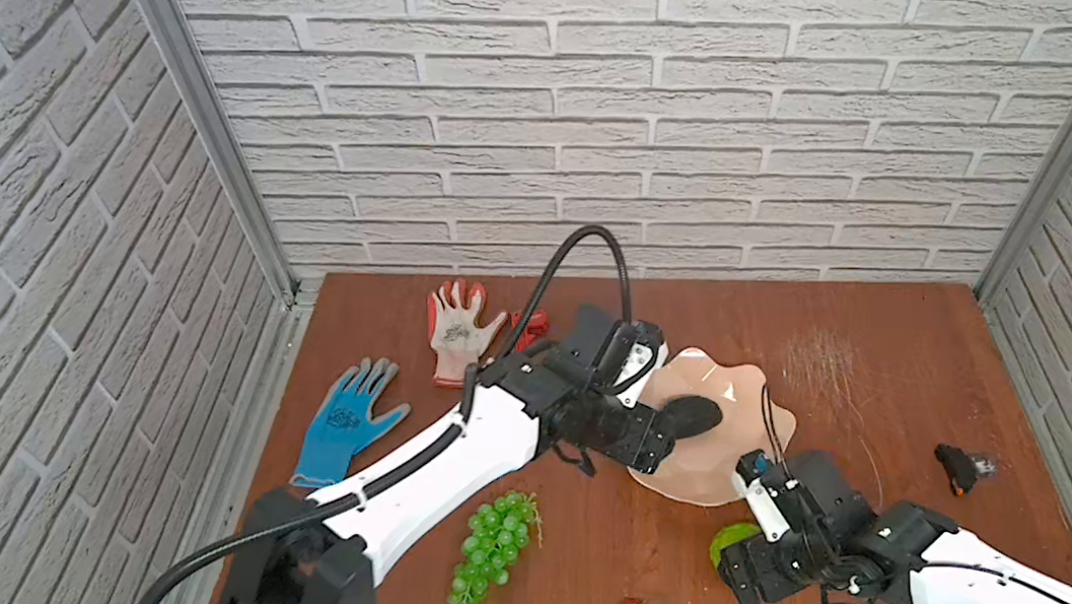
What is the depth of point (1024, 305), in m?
1.188
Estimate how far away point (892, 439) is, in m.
1.064
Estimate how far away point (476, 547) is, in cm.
88.9
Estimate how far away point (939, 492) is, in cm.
102.3
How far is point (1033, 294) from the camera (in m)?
1.177
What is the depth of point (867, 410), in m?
1.094
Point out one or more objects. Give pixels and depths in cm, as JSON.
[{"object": "black utility knife", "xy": [961, 469], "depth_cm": 101.5}]
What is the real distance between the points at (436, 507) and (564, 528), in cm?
45.5
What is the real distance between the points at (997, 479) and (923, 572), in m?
0.553
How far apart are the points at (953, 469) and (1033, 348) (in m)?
0.307
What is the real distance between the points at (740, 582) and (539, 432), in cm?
30.5
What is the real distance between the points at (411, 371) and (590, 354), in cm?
54.3
